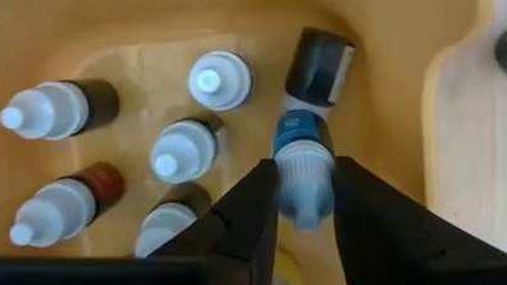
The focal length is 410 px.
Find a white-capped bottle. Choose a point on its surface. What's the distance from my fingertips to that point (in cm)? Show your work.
Where the fingertips would meet: pixel (307, 177), depth ~ 11.0 cm
White-capped bottle: pixel (53, 112), depth ~ 11.7 cm
Forward = object depth - fingertip depth = 11.7 - 11.0 = 0.7 cm
Right of the fingertips ~ -7.2 cm
Down from the fingertips ~ -1.7 cm
Total distance = sqrt(forward**2 + right**2 + down**2) = sqrt(0.7**2 + (-7.2)**2 + (-1.7)**2) = 7.4 cm
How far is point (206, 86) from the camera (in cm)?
11.2
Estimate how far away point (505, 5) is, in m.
0.150
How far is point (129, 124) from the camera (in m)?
0.155
